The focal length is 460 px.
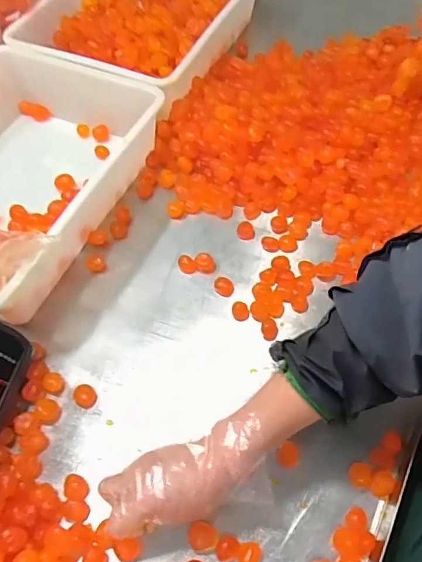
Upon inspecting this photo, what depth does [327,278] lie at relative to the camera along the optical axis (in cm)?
63.6

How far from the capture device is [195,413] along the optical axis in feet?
1.79

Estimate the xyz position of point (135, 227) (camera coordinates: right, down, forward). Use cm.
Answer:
(-10.7, -7.6, 72.2)

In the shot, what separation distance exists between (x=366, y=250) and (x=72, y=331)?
419 mm

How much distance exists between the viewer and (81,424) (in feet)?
1.81

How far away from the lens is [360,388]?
388mm

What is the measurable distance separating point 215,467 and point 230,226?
39.2 centimetres

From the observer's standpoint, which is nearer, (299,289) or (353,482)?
(353,482)

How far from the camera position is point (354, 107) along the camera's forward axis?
774mm

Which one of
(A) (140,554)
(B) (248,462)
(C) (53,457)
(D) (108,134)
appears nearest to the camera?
(B) (248,462)

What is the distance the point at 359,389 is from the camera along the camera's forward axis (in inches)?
15.34

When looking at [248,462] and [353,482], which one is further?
[353,482]

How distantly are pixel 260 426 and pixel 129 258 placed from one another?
0.35 metres

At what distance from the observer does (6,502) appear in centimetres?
48.0

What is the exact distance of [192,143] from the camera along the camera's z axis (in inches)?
29.64

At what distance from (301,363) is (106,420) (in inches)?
10.57

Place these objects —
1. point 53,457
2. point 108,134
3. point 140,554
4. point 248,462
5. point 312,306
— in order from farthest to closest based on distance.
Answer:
1. point 108,134
2. point 312,306
3. point 53,457
4. point 140,554
5. point 248,462

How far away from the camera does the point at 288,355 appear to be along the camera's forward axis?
1.372 feet

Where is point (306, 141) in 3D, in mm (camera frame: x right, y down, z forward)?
(154, -214, 733)

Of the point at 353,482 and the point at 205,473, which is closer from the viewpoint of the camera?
the point at 205,473

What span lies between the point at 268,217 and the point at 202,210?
10.1cm

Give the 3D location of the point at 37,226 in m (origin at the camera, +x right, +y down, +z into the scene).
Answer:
(-0.244, -0.074, 0.713)

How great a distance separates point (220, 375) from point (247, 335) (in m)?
0.06
